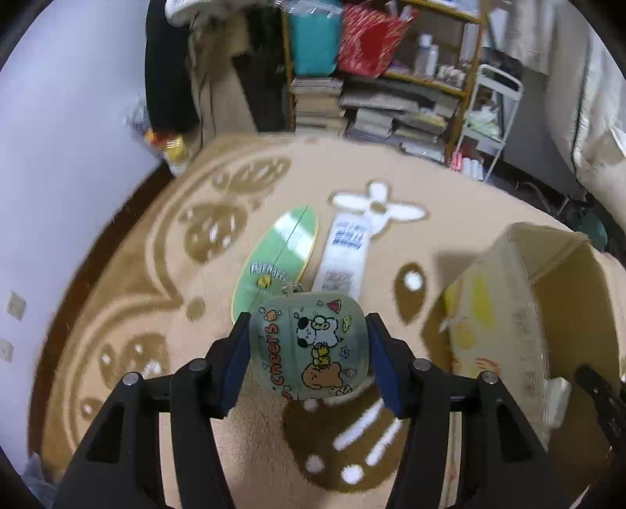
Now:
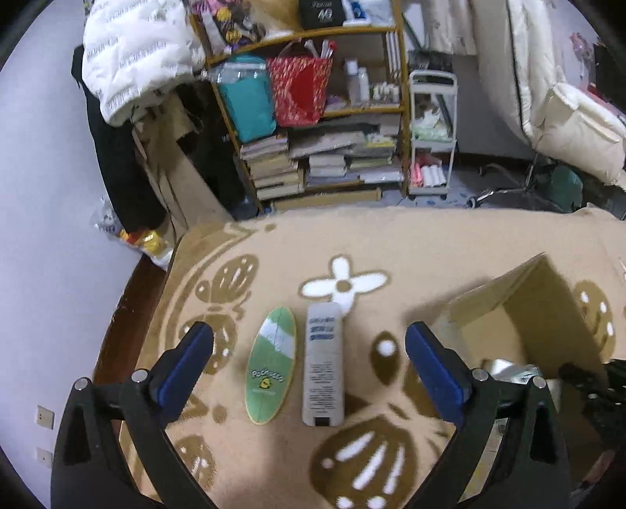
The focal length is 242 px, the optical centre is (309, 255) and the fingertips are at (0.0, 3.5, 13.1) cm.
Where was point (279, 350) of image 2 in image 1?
[292, 248]
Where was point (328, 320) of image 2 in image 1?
[358, 229]
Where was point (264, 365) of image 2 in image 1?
[269, 260]
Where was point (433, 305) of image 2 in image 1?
[468, 255]
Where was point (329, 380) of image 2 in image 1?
[344, 293]
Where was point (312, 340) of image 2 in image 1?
[335, 245]
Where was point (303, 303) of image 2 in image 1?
[331, 210]
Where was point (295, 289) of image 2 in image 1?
[325, 196]
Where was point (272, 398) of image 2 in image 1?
[268, 299]
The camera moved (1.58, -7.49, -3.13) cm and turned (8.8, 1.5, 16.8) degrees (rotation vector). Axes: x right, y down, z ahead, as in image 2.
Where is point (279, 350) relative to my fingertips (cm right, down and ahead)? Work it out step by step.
Match in image 1: (292, 248)
Lens distortion: too large to triangulate
Estimated depth: about 26.1 cm
Right of the camera: about -3.4 cm
Down from the camera: about 10.9 cm
Offset = (right, down, depth) - fingertips = (-3.4, 10.9, 26.1) - (0.0, 3.5, 13.1) = (-3.4, 7.4, 13.0) cm
Is that point where the fingertips would close? no
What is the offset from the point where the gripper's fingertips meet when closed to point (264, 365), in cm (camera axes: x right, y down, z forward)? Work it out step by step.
Match in image 1: (269, 260)
Lens distortion: too large to triangulate
Estimated depth: about 25.2 cm
Right of the camera: about -5.1 cm
Down from the camera: about 12.5 cm
Offset = (right, down, depth) - fingertips = (-5.1, 12.5, 25.2) - (0.0, 3.5, 13.1) = (-5.1, 9.0, 12.1) cm
Is that point where the fingertips would close? no
